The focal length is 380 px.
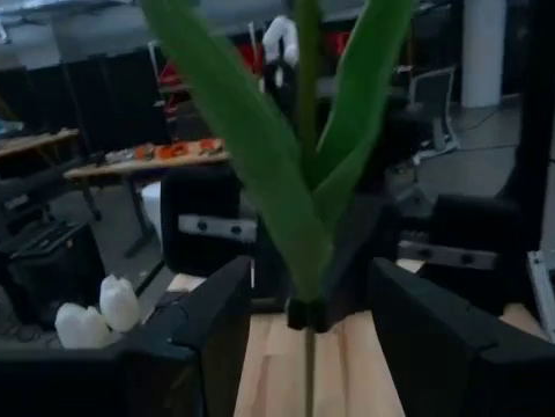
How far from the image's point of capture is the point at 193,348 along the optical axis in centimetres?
5.8

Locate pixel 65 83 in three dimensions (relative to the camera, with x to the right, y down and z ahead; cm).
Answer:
(-219.7, -128.8, 389.6)

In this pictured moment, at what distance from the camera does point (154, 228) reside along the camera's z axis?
132.55 inches

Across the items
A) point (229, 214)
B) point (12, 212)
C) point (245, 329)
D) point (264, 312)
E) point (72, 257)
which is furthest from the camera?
point (12, 212)

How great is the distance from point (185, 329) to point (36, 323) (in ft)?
9.192

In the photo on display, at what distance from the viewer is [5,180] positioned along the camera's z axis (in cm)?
337.0

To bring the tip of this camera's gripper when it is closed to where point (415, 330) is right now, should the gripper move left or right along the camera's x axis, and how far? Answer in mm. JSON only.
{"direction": "right", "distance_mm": 18}

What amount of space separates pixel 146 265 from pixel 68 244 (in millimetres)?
652

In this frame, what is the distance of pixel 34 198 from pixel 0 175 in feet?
1.076

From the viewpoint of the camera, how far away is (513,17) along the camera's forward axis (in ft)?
14.289

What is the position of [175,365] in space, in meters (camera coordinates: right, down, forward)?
(-0.013, 0.021, 0.049)

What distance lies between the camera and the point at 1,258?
7.242ft

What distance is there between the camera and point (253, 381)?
24.18 inches

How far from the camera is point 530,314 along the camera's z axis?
0.658 meters

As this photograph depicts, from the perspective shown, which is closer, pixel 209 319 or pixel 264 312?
pixel 209 319

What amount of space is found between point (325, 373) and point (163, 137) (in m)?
3.632

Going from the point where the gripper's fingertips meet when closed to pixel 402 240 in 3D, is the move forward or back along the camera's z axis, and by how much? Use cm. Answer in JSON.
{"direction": "forward", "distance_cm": 9.0}

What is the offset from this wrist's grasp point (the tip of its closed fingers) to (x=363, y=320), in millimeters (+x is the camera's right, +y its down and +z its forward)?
(155, 195, 608)

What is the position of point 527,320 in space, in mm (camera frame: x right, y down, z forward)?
(441, 196, 644)

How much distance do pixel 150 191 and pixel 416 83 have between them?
213.8 centimetres

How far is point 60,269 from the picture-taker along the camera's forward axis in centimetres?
220.6

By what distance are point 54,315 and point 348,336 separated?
7.418ft

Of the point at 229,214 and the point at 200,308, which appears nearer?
the point at 200,308

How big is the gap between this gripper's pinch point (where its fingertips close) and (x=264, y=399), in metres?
0.545

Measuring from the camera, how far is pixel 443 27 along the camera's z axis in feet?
13.486

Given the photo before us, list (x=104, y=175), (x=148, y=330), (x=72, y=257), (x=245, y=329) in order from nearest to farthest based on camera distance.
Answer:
(x=148, y=330) < (x=245, y=329) < (x=72, y=257) < (x=104, y=175)

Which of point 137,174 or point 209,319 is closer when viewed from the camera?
point 209,319
